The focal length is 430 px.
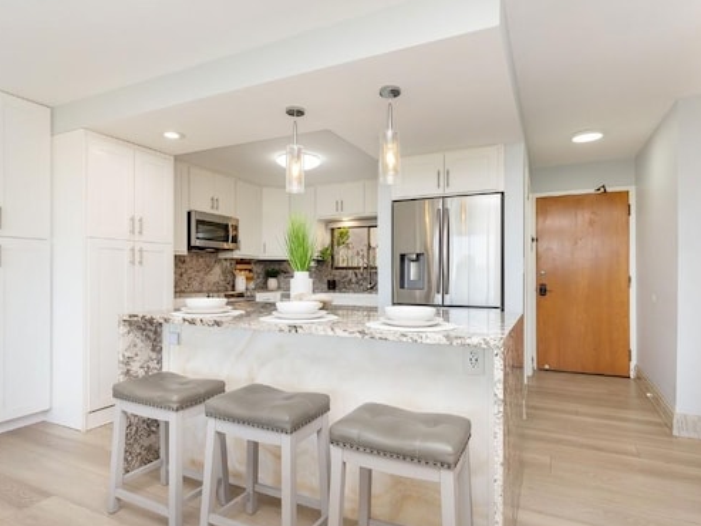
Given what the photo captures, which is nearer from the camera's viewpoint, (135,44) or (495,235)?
(135,44)

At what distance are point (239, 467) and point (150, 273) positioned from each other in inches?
76.3

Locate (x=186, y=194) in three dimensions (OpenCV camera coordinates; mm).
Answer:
(-1685, -706, 4474)

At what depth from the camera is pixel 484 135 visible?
122 inches

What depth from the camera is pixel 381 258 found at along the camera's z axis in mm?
3767

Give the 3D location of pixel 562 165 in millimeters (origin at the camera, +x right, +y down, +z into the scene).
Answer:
(2393, -1093, 4865)

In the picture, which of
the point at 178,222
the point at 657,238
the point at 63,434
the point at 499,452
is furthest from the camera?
the point at 178,222

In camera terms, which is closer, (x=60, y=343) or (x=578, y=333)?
(x=60, y=343)

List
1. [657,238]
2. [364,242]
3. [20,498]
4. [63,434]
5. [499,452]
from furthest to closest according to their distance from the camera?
[364,242]
[657,238]
[63,434]
[20,498]
[499,452]

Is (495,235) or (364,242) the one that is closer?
(495,235)

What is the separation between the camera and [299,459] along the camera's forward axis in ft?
6.58

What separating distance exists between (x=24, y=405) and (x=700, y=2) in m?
4.55

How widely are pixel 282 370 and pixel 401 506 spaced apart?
0.80 m

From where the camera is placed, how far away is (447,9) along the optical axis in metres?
1.82

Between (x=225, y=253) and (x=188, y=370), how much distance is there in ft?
9.76

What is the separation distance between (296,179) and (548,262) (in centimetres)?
375

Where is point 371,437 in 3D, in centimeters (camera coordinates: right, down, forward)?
(7, 55, 133)

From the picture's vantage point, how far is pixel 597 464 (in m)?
2.45

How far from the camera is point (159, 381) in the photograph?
1954mm

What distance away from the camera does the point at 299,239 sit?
6.81 ft

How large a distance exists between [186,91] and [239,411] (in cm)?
188

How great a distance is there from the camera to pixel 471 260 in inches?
134

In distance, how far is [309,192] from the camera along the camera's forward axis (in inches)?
216
